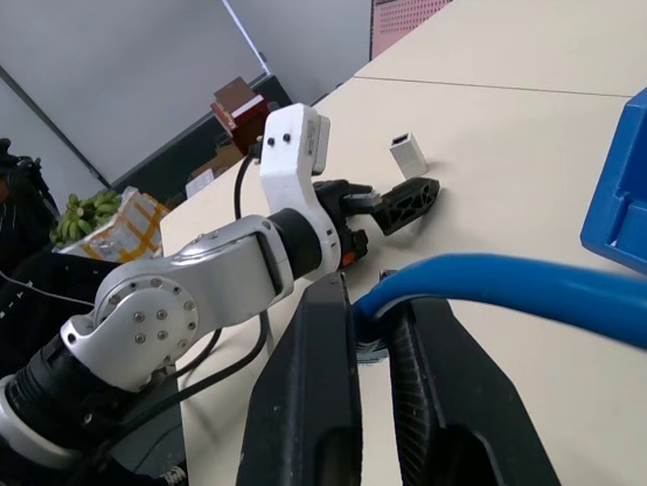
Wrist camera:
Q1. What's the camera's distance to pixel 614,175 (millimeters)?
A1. 188 mm

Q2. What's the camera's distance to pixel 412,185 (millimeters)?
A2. 341 mm

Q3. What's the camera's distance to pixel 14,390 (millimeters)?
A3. 241 mm

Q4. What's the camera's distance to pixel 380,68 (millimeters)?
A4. 670 mm

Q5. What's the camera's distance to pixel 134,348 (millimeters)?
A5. 241 mm

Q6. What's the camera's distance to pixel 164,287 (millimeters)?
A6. 244 mm

